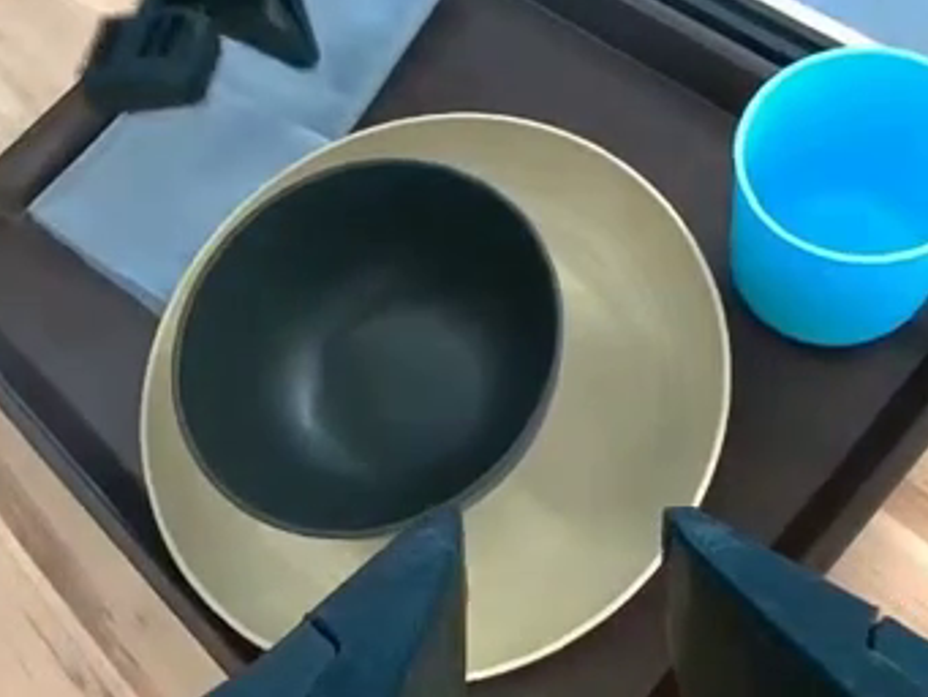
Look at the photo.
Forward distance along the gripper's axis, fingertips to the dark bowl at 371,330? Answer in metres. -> Around 0.274m
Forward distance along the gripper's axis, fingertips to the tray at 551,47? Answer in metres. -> Around 0.391m
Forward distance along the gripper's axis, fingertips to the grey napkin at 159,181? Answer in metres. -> Around 0.375m
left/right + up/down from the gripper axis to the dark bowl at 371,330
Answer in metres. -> 0.065m left and 0.055m down
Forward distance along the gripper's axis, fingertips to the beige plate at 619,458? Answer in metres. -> Around 0.237m
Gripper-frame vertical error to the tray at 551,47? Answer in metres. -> 0.062m up
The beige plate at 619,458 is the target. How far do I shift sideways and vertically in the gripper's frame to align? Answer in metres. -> 0.040m right and 0.098m down
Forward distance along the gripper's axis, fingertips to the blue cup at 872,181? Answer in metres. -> Around 0.269m
